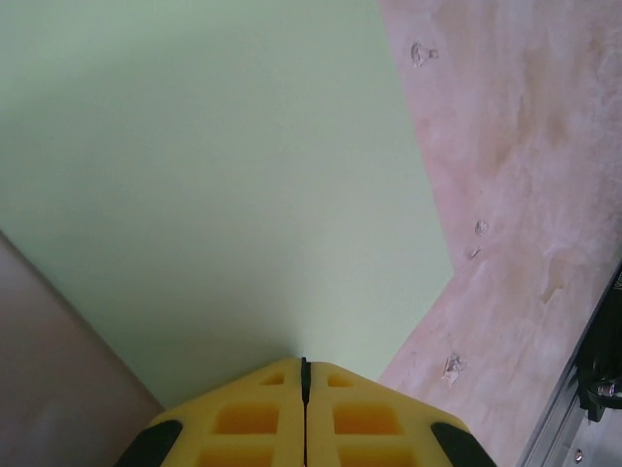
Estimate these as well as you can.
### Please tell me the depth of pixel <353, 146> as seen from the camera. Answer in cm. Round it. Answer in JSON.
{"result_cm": 10}

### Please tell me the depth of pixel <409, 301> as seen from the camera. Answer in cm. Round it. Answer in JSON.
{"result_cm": 13}

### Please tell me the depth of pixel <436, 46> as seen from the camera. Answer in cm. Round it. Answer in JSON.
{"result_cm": 12}

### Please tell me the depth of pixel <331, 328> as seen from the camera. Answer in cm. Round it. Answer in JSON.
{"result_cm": 11}

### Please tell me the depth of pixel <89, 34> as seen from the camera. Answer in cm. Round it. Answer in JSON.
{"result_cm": 6}

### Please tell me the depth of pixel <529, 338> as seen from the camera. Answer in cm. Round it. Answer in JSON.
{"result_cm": 20}

